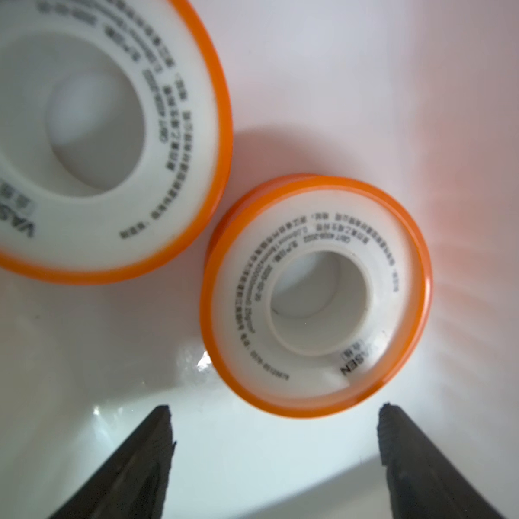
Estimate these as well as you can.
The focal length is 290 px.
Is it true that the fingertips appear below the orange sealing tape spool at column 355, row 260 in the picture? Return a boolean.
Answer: true
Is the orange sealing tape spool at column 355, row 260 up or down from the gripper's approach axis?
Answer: up
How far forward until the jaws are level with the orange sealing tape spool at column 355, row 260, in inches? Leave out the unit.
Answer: 0.4
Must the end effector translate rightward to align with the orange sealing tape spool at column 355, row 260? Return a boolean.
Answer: true
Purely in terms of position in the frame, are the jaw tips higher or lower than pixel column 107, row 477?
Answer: higher
